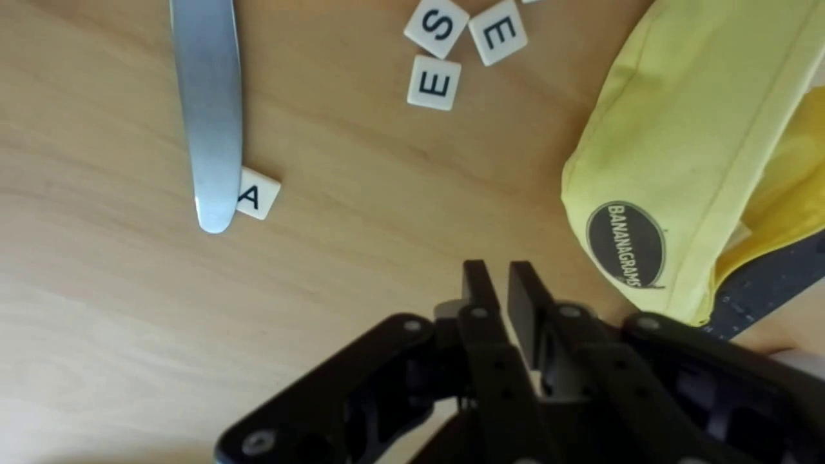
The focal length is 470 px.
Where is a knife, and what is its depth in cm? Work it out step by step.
Location: (204, 31)
Opposite edges: (183, 117), (242, 111)
Apparent size = sqrt((242 - 183)^2 + (117 - 111)^2) = 59 px
Real size ≈ 2.2 cm
Distance from the camera = focal length * real size / apparent size = 470 * 2.2 / 59 = 17.5 cm
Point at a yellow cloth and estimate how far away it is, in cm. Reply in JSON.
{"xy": [720, 57], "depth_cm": 16.3}
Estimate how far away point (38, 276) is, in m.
0.212
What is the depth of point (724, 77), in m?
0.163
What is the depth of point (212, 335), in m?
0.241
